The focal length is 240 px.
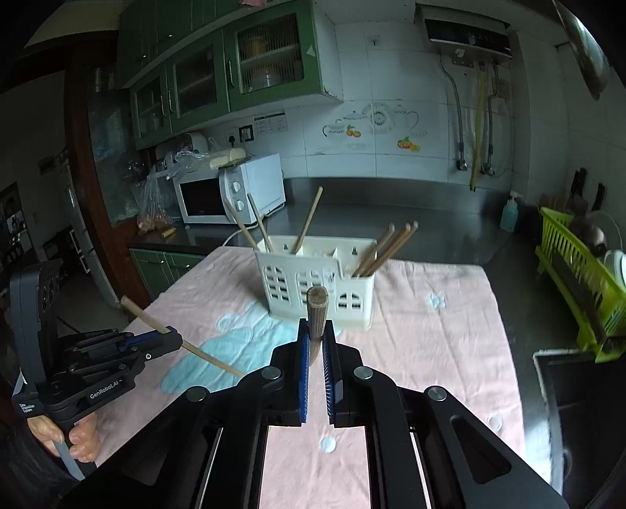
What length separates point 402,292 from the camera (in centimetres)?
47.6

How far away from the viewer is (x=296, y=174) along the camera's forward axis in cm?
112.4

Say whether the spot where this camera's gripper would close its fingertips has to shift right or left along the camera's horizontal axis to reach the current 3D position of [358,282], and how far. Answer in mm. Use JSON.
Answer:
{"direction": "right", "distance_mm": 68}

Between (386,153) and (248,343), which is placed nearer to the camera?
(248,343)

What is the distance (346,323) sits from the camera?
40.3 cm

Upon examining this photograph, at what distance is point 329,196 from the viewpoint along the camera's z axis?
111.3 cm

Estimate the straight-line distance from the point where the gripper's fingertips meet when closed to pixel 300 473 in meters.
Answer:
0.221

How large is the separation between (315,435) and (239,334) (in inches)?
9.30

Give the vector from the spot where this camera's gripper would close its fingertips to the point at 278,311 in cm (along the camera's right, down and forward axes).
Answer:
(-6.4, 4.6, 31.4)

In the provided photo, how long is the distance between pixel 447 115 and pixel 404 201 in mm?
451

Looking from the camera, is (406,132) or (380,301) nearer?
(380,301)

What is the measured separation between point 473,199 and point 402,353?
2.924 ft

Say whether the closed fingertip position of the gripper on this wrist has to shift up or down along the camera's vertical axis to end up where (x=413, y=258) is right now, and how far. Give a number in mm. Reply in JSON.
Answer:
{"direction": "up", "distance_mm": 59}

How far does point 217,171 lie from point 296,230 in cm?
39.9

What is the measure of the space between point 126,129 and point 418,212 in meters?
1.673

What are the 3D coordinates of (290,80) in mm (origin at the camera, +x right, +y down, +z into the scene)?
(-76, -667, 671)

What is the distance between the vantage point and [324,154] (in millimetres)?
1030

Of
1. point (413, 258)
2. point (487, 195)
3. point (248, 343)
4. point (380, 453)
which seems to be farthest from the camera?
point (487, 195)

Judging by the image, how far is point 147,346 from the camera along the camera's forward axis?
0.160 metres

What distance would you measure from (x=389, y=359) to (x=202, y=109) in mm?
1060

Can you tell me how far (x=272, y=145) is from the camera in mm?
1082

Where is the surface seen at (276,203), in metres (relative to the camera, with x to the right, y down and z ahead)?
(-0.161, -0.287, 1.070)

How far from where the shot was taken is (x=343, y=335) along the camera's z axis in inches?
15.65

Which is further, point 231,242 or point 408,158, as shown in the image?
point 408,158

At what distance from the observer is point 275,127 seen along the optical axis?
1.025 metres

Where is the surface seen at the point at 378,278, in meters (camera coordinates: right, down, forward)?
(0.148, 0.027, 0.528)

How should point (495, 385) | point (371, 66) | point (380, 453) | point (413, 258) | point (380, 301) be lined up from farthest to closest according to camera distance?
point (371, 66) > point (413, 258) > point (380, 301) > point (495, 385) > point (380, 453)
